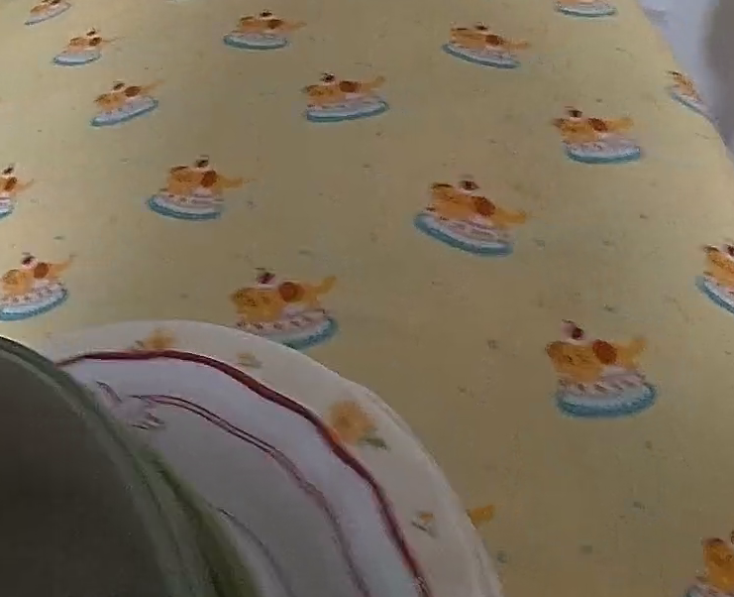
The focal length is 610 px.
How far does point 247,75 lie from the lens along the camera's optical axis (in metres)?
0.294

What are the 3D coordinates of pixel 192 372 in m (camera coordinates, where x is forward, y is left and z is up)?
(0.155, 0.046, -0.019)

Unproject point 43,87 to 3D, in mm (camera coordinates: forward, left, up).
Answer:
(317, 181, 139)

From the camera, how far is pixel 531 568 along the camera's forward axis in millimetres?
171

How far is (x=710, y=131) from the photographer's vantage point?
26.4cm

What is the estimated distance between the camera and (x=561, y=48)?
29.2 centimetres

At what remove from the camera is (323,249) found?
0.234 metres

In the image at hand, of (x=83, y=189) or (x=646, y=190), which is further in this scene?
(x=83, y=189)

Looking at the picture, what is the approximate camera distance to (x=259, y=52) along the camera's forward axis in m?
0.303

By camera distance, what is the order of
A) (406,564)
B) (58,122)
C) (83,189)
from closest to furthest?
(406,564)
(83,189)
(58,122)

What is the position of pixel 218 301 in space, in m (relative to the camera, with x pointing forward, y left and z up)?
(0.226, 0.055, -0.001)

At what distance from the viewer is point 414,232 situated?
9.26 inches

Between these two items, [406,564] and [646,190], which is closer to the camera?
[406,564]

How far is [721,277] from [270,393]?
0.617 ft

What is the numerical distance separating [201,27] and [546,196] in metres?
0.214

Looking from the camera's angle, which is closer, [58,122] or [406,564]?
[406,564]

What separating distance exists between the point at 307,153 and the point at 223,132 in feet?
0.144

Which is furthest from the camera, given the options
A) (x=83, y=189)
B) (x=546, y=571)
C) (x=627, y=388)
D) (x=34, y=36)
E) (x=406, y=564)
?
(x=34, y=36)

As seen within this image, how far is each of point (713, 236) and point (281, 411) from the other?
199 millimetres

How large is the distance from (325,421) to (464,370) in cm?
7.3

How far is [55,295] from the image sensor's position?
23.6 cm

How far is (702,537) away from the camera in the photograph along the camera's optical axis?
0.564ft

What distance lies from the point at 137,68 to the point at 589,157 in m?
0.234
